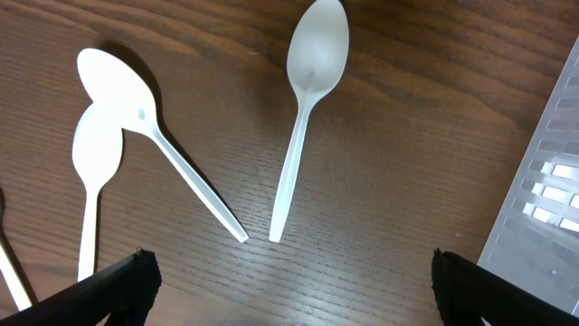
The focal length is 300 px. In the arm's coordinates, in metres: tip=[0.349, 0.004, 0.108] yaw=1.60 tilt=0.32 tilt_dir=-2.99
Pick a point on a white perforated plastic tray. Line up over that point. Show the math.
White perforated plastic tray: pixel (529, 254)
Where the gripper would land: (297, 188)
Gap right in the picture ≈ 0.141 m
Gap up in the picture ≈ -0.031 m
Picture right, in the arm's axes = (cos(yaw), sin(yaw)) = (cos(1.60), sin(1.60)) = (-0.029, 1.000)
Picture up, in the arm's axes = (-sin(yaw), cos(yaw)) = (-1.000, -0.029)
Move = gap right · picture right + gap up · picture up = 0.141 · (-0.029, 1.000) + (-0.031) · (-1.000, -0.029) = (0.027, 0.142) m
New position = tip + move = (0.349, 0.004) + (0.027, 0.142) = (0.376, 0.146) m
Distance to move = √(0.027² + 0.142²) = 0.145 m
Lined up already (within 0.02 m)? 0.145 ≥ 0.02, so no
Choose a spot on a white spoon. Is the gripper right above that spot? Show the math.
White spoon: pixel (97, 144)
Where the gripper would land: (297, 188)
Gap right in the picture ≈ -0.147 m
Gap up in the picture ≈ 0.030 m
Picture right, in the arm's axes = (cos(yaw), sin(yaw)) = (cos(1.60), sin(1.60)) = (-0.029, 1.000)
Picture up, in the arm's axes = (-sin(yaw), cos(yaw)) = (-1.000, -0.029)
Move = gap right · picture right + gap up · picture up = -0.147 · (-0.029, 1.000) + 0.030 · (-1.000, -0.029) = (-0.026, -0.148) m
New position = tip + move = (0.349, 0.004) + (-0.026, -0.148) = (0.323, -0.144) m
Distance to move = √((-0.026)² + (-0.148)²) = 0.150 m
Lined up (within 0.02 m)? 0.150 ≥ 0.02, so no
